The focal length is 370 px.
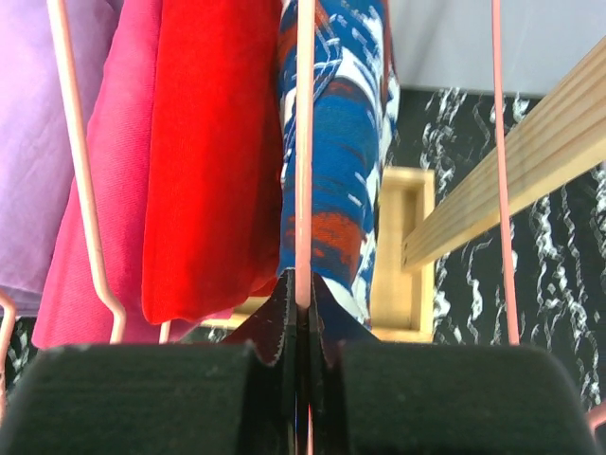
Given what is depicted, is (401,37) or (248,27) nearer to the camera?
(248,27)

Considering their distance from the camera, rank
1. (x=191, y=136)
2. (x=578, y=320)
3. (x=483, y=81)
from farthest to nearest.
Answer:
(x=483, y=81), (x=578, y=320), (x=191, y=136)

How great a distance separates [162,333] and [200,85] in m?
0.136

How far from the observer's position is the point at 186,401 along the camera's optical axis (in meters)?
0.031

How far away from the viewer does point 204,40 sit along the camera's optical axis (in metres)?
0.200

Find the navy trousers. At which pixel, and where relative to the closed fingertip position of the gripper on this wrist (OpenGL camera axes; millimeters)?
(336, 123), offset (18, 79, -56)

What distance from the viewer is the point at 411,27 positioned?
19.87 inches

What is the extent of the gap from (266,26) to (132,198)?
0.439ft

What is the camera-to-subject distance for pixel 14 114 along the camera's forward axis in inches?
8.33

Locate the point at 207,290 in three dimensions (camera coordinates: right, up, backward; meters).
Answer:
(-0.054, -0.032, -0.201)

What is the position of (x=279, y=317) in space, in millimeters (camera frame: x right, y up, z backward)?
(-7, -22, -95)

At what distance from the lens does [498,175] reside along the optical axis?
24.9 cm

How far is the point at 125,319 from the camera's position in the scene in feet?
0.631

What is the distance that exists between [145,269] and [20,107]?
13.0 cm

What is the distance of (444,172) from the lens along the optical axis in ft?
1.896

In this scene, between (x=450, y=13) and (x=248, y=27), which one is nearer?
(x=248, y=27)

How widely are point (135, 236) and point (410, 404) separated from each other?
19.7 cm

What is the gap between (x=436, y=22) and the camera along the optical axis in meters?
0.492
